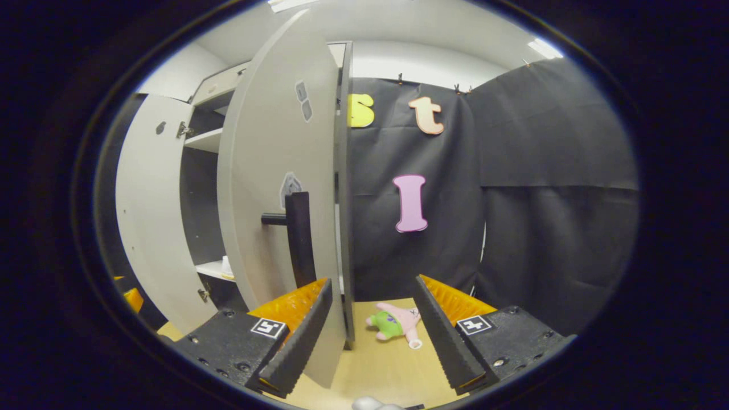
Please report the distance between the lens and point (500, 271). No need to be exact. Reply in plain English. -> Close to 72 cm.
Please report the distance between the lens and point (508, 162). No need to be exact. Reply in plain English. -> Close to 65 cm.
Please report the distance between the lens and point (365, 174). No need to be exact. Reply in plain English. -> Close to 91 cm.
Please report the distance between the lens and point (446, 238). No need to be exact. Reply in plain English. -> Close to 89 cm.
